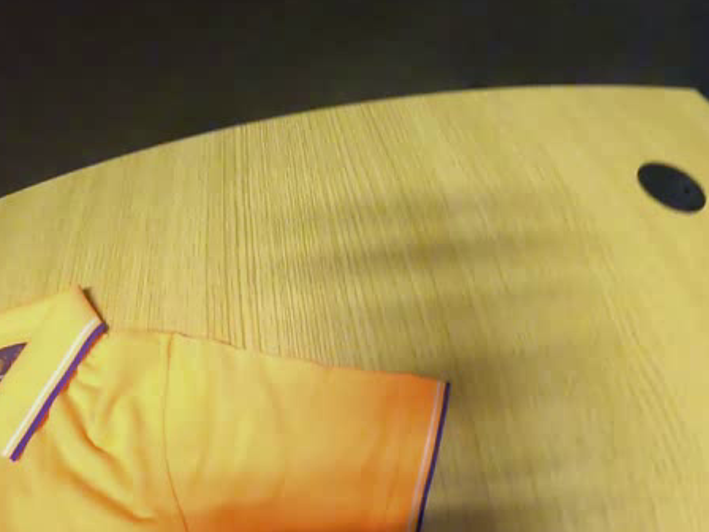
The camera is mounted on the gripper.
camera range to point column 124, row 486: 20.9 cm
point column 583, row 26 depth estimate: 32.0 cm
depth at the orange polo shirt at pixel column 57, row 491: 20.7 cm
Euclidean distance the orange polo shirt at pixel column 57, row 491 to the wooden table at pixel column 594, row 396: 27.8 cm
